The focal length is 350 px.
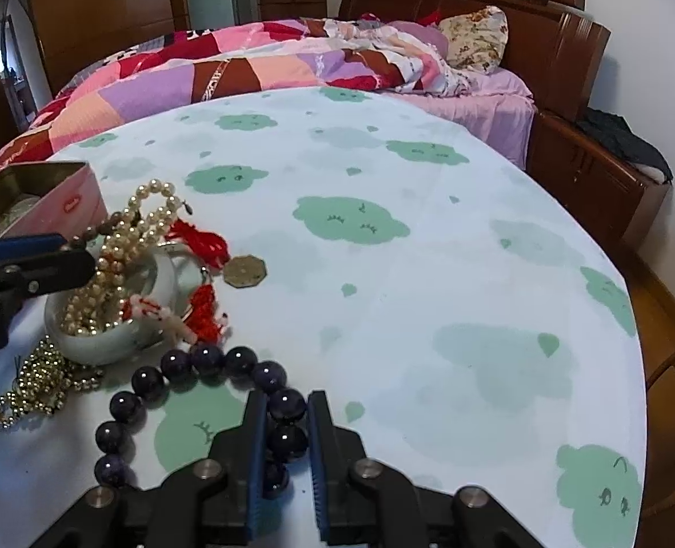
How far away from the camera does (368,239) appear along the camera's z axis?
0.197m

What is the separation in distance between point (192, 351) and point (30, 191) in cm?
28.3

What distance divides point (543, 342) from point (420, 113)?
29.8cm

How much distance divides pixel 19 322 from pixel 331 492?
0.202 metres

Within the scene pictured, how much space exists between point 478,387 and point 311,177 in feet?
0.591

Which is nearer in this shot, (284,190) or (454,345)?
(454,345)

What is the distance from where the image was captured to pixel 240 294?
16.6 centimetres

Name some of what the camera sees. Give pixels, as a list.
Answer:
- dark purple bead bracelet (179, 363)
- bangle (94, 346)

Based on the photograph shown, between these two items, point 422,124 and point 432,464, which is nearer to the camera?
point 432,464

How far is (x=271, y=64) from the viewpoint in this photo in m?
0.860

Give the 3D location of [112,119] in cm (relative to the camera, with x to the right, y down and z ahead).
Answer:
(-52.3, -40.1, 66.6)

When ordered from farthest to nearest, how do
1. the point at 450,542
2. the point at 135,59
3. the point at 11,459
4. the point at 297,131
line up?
1. the point at 135,59
2. the point at 297,131
3. the point at 11,459
4. the point at 450,542

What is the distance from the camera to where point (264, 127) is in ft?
1.049

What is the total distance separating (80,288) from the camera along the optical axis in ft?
0.442

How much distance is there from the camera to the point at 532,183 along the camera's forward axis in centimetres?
25.8

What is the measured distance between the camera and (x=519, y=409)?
11.9 cm

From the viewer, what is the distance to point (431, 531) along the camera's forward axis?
0.060 meters

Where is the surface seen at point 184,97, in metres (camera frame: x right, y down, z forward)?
(-0.357, -0.453, 0.736)
